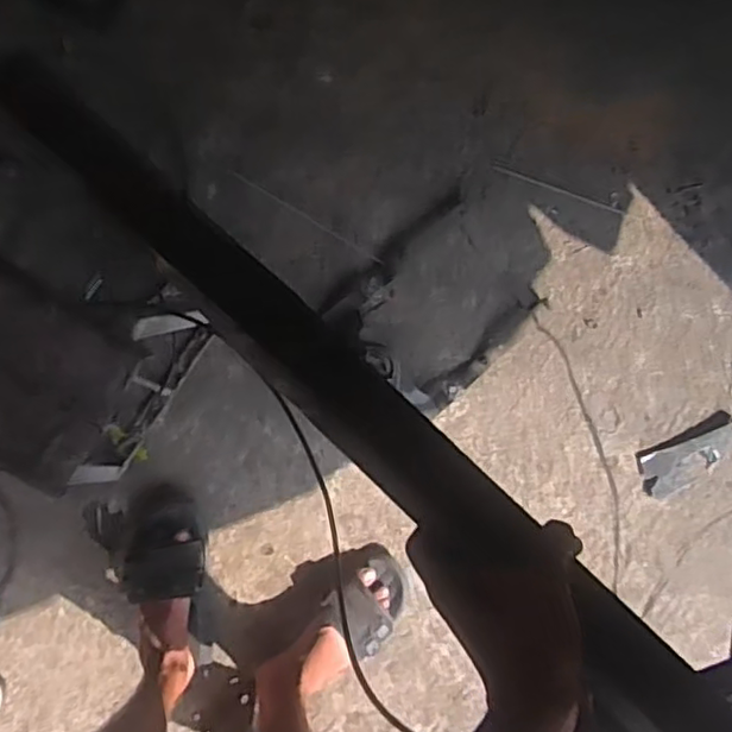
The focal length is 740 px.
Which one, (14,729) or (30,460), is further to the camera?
(14,729)

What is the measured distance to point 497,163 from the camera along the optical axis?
3.911 ft

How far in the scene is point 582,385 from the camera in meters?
1.207

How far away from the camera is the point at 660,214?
4.012 ft

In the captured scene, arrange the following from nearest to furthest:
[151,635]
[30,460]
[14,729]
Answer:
1. [30,460]
2. [151,635]
3. [14,729]

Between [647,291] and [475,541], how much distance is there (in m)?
0.916

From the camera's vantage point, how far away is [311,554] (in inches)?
46.16

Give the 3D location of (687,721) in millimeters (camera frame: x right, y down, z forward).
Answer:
(183, 198, 417)

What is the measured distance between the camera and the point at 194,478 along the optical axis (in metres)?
1.166

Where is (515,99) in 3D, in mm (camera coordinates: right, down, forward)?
(251, -439, 1179)

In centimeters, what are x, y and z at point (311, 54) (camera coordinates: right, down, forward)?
(-8.0, -50.5, 117.5)

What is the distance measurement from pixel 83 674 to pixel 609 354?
3.165 feet

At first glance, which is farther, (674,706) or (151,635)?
(151,635)

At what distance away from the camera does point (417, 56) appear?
3.853 ft

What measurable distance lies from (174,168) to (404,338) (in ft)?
1.468

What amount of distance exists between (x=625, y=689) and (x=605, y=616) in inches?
1.62

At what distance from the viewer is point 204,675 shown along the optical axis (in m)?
1.175

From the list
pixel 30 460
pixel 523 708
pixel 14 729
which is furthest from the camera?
pixel 14 729

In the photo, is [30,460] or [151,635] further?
[151,635]

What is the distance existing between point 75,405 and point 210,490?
0.479 metres

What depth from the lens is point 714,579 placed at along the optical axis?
119.7 cm

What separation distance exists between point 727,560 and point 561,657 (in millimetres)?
956

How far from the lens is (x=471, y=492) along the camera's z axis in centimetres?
44.1
